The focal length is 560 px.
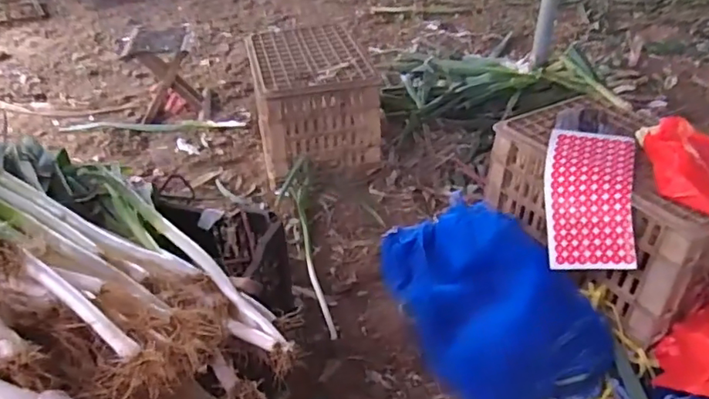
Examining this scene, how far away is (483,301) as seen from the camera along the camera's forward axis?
1087mm

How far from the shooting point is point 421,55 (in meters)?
2.335

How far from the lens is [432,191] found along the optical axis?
156.1 centimetres

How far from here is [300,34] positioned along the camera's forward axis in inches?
69.54

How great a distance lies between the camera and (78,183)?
1.073 metres

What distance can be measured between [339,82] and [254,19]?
1440 millimetres

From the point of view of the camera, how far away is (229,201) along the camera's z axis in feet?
5.010

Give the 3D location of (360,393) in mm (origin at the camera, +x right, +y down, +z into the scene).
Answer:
(12, 370, 1054)

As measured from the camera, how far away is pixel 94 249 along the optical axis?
2.627 feet

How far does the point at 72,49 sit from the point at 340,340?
2.057 metres

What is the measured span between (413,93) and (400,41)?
66.2 centimetres

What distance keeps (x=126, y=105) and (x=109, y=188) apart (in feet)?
3.686

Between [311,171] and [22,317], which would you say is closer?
[22,317]

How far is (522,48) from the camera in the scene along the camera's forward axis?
2.464 m

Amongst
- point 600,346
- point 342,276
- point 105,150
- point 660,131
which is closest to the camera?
point 600,346

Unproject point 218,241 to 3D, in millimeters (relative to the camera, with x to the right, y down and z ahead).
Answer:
(-275, 86, 1135)

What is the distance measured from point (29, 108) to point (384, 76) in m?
1.304

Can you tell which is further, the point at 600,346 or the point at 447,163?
the point at 447,163

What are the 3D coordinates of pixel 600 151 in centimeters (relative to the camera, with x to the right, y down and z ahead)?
(49.2, -9.5, 110.6)

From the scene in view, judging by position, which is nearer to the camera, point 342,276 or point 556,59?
point 342,276

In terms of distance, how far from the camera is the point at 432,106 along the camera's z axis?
6.186 ft

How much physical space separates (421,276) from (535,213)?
11.22 inches

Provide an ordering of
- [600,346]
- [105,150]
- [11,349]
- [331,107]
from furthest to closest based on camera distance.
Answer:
[105,150]
[331,107]
[600,346]
[11,349]
